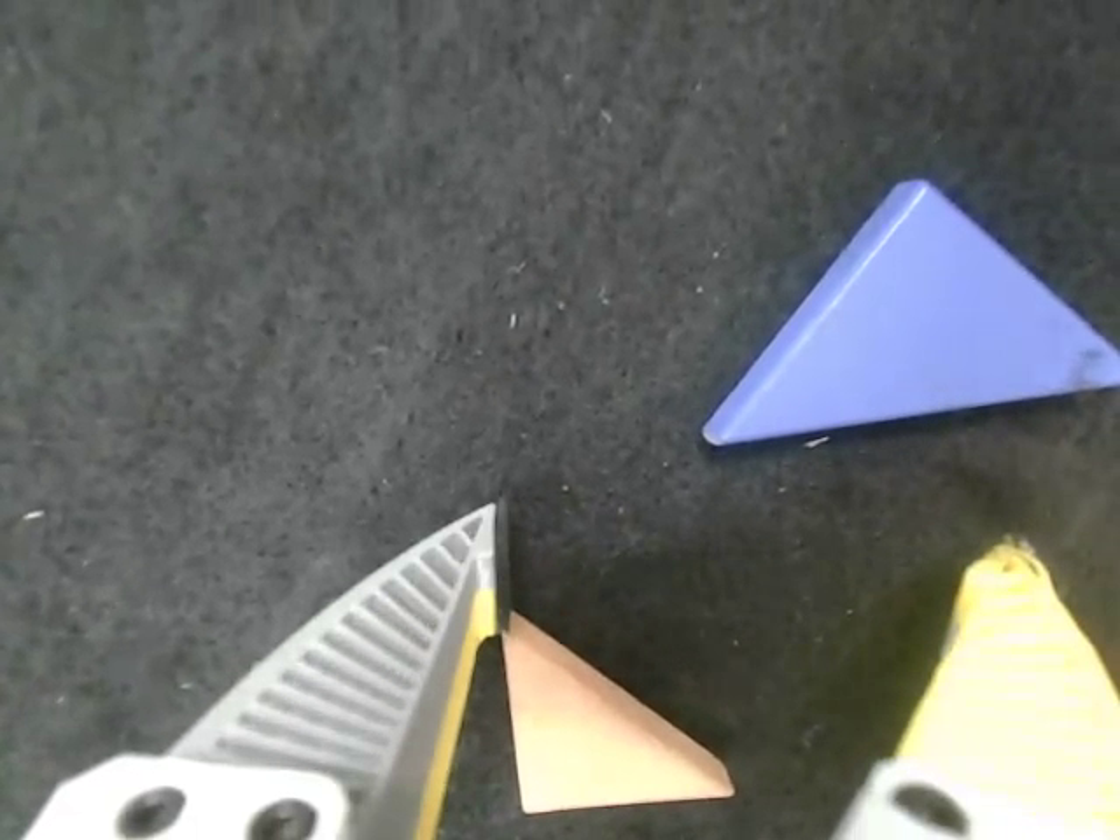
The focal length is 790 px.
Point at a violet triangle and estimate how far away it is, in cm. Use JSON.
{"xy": [919, 335], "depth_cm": 10.9}
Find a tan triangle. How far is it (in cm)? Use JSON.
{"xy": [595, 744], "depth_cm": 12.2}
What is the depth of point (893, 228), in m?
0.106
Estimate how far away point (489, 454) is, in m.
0.120
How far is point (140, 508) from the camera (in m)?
0.121
